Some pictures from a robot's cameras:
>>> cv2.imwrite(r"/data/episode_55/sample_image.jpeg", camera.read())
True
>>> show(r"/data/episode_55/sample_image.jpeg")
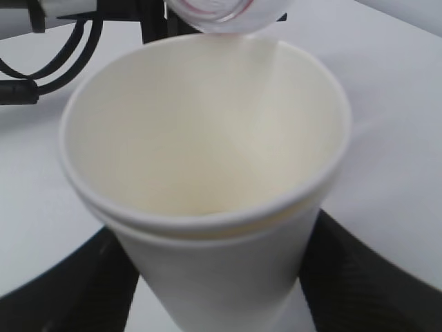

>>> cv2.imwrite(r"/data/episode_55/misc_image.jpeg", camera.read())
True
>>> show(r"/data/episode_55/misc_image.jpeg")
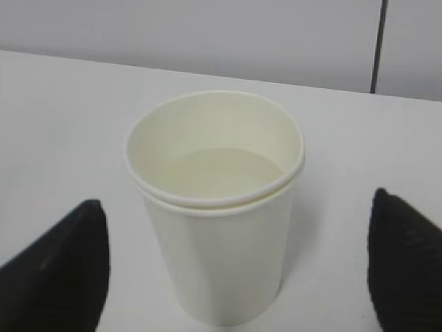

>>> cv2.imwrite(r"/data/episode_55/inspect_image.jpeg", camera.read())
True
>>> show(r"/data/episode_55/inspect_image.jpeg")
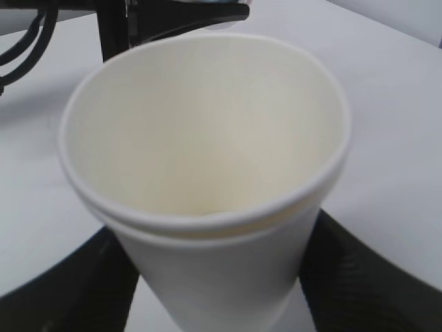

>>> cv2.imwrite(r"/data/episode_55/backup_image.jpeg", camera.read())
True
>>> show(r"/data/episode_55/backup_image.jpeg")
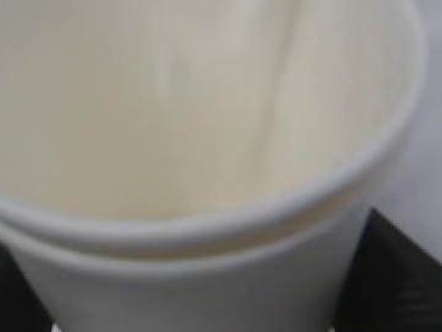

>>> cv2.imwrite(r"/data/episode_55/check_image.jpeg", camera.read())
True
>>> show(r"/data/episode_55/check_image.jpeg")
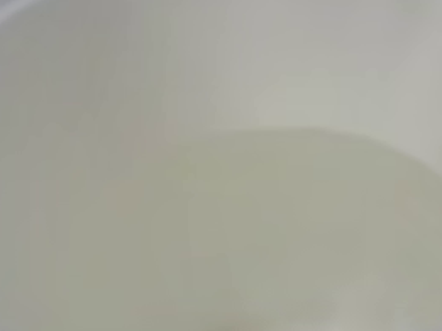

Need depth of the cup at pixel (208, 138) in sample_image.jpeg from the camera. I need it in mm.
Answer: 136
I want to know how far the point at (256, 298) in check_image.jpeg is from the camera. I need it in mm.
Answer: 146
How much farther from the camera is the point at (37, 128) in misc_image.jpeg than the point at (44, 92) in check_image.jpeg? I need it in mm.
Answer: 259
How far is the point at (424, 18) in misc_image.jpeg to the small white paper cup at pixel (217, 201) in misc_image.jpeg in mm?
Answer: 254
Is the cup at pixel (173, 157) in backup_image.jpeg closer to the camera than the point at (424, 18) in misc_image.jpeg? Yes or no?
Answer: Yes.
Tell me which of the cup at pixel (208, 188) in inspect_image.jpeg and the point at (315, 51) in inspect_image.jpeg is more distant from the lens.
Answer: point at (315, 51) in inspect_image.jpeg
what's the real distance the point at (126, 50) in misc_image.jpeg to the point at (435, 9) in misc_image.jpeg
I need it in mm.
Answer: 259
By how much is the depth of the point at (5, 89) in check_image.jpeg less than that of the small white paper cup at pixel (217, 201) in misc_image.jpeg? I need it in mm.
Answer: 67
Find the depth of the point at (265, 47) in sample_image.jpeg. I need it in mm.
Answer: 108
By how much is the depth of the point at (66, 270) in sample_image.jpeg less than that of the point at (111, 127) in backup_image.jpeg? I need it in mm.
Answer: 57
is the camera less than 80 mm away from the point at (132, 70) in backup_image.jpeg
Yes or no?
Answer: No.
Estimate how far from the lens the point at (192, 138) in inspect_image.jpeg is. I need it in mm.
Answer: 133
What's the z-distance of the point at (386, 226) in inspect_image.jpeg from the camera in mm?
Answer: 220
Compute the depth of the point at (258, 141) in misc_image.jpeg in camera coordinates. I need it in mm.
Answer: 234
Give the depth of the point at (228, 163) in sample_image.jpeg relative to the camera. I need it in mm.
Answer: 143
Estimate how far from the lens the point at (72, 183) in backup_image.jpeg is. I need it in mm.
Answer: 134
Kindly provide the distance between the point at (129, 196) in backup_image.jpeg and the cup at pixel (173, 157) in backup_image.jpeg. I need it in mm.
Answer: 16
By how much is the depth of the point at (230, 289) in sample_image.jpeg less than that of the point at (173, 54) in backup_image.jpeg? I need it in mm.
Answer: 41
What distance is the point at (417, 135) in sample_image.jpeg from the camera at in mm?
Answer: 283
